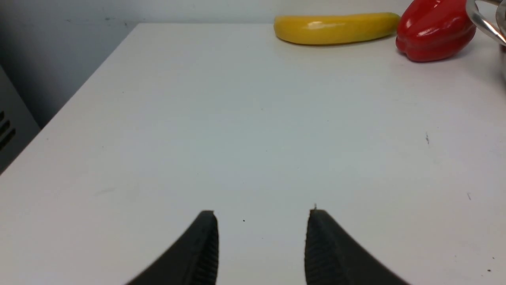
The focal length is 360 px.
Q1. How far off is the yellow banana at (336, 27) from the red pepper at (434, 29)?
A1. Close to 11.7 centimetres.

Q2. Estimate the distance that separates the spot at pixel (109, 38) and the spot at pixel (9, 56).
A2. About 21.1 centimetres, straight-line.

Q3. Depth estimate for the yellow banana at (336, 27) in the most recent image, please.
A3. I'd say 46.5 centimetres.

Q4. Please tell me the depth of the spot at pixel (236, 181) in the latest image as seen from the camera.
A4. 30.7 centimetres or so.

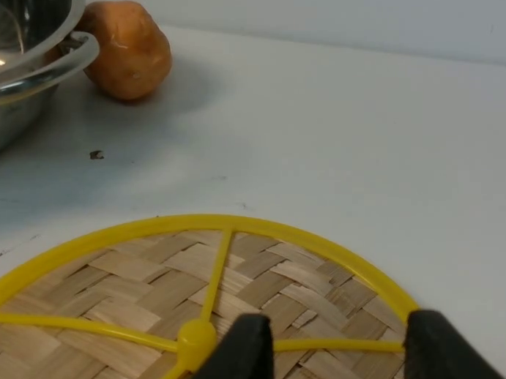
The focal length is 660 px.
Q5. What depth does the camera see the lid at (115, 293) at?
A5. 31.8 centimetres, roughly.

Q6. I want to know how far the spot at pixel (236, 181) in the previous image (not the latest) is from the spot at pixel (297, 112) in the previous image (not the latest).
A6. Just about 11.4 centimetres.

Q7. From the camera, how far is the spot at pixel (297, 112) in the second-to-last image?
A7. I'd say 37.6 centimetres.

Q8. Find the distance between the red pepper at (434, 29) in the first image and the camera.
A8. Looks like 40.3 centimetres.

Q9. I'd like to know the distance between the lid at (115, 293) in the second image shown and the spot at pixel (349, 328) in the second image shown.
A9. About 11.0 centimetres apart.

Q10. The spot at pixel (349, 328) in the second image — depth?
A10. Close to 30.5 centimetres.

